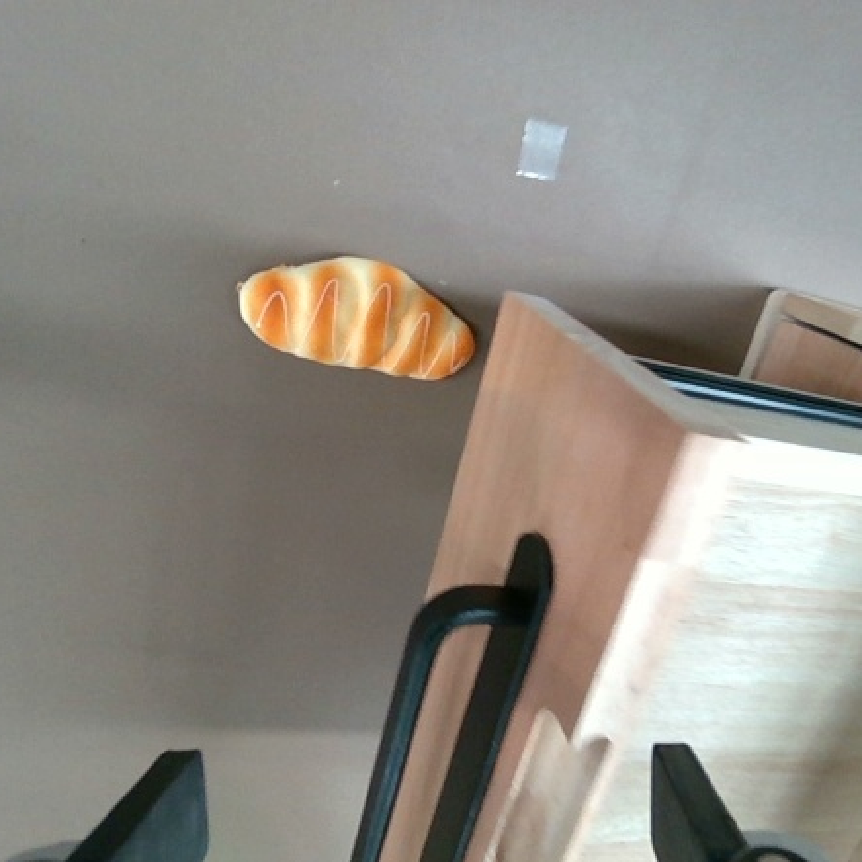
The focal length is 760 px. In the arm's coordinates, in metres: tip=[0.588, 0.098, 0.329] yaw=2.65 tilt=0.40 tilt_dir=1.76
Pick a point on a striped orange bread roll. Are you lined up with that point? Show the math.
Striped orange bread roll: at (346, 311)
Going straight down, the gripper lands at: (318, 344)
Offset right in the image: about 0.017 m
Offset up in the image: about 0.017 m
Image right, in the arm's axes = (cos(yaw), sin(yaw)) = (cos(2.65), sin(2.65)) = (-0.882, 0.472)
Image up, in the arm's axes = (-sin(yaw), cos(yaw)) = (-0.472, -0.882)
Move = offset right * image right + offset up * image up = 0.017 * (-0.882, 0.472) + 0.017 * (-0.472, -0.882) = (-0.023, -0.007) m
New position = tip + move = (0.588, 0.098) + (-0.023, -0.007) = (0.565, 0.091) m
Distance to move = sqrt((-0.023)^2 + (-0.007)^2) = 0.024 m
Lined up (within 0.02 m)? 0.024 >= 0.02, so no
